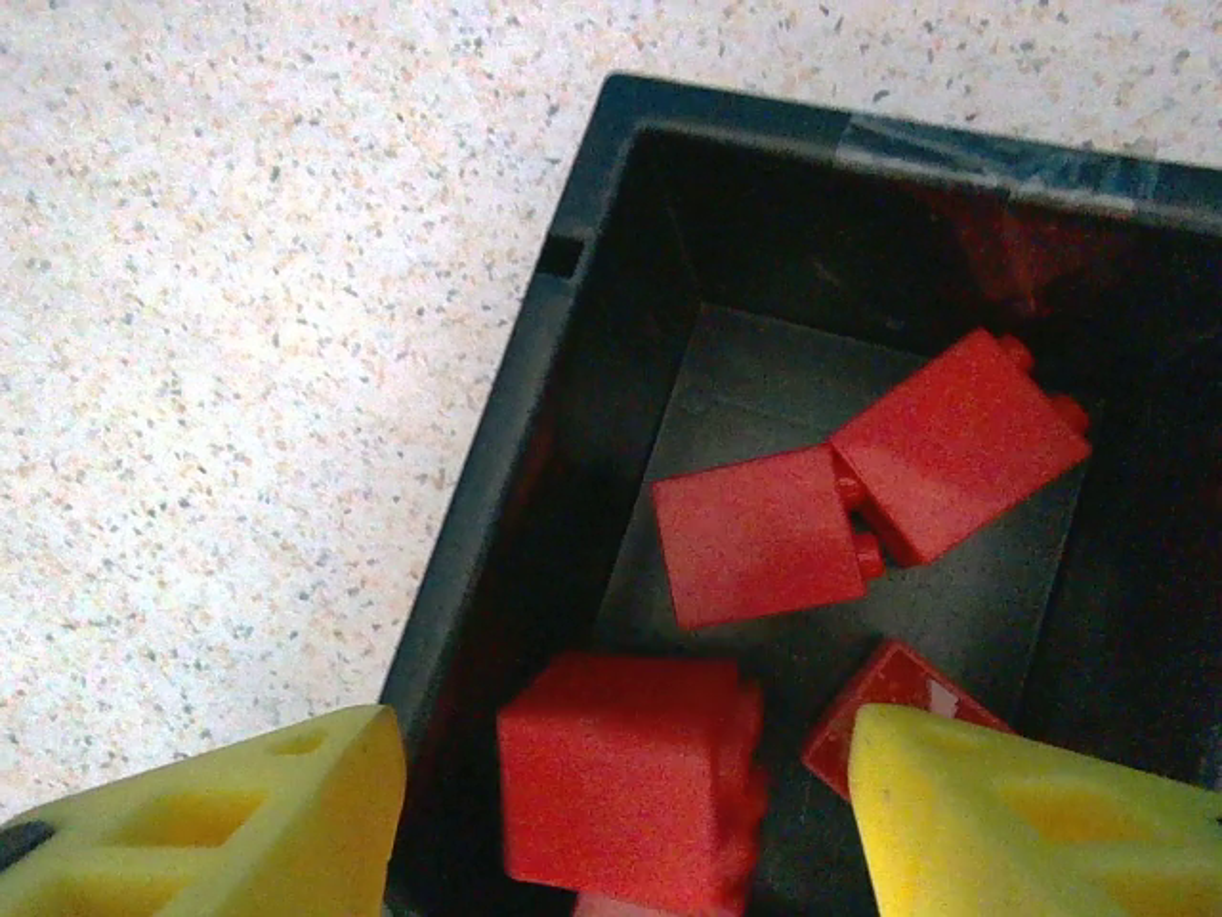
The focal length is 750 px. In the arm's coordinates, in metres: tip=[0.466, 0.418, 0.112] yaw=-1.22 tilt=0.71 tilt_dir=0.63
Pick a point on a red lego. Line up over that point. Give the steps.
Red lego: pixel (634, 793)
Where the gripper would land: (672, 713)
Error right in the image ≈ -0.007 m
Error up in the image ≈ -0.013 m
Image right, in the arm's axes = (cos(yaw), sin(yaw)) = (cos(-1.22), sin(-1.22)) = (0.344, -0.939)
Image up, in the arm's axes = (-sin(yaw), cos(yaw)) = (0.939, 0.344)
Move = error right × image right + error up × image up = -0.007 × (0.344, -0.939) + (-0.013) × (0.939, 0.344) = (-0.015, 0.002) m
Goal = tip + move = (0.466, 0.418) + (-0.015, 0.002) = (0.451, 0.420) m
Length of the move = √((-0.015)² + 0.002²) = 0.015 m
Lined up already (within 0.02 m)? 0.015 < 0.02, so yes
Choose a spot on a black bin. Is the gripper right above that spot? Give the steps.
Black bin: pixel (757, 262)
Where the gripper would land: (672, 713)
Error right in the image ≈ 0.017 m
Error up in the image ≈ 0.091 m
Image right, in the arm's axes = (cos(yaw), sin(yaw)) = (cos(-1.22), sin(-1.22)) = (0.344, -0.939)
Image up, in the arm's axes = (-sin(yaw), cos(yaw)) = (0.939, 0.344)
Move = error right × image right + error up × image up = 0.017 × (0.344, -0.939) + 0.091 × (0.939, 0.344) = (0.091, 0.015) m
Goal = tip + move = (0.466, 0.418) + (0.091, 0.015) = (0.557, 0.433) m
Length of the move = √(0.091² + 0.015²) = 0.092 m
Lined up (within 0.02 m)? 0.092 ≥ 0.02, so no
